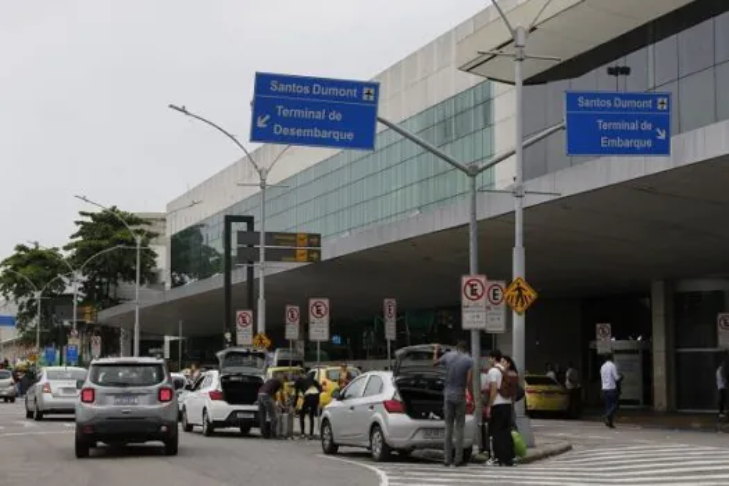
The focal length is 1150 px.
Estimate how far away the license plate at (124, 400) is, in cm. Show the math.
Edges: (114, 400), (138, 400)
Physical size ≈ 40.6 cm
Size in the image = 138 − 114 = 24 px
Depth = focal length × physical size ÷ size in the image = 1150 × 40.6 ÷ 24 = 1945.4 cm
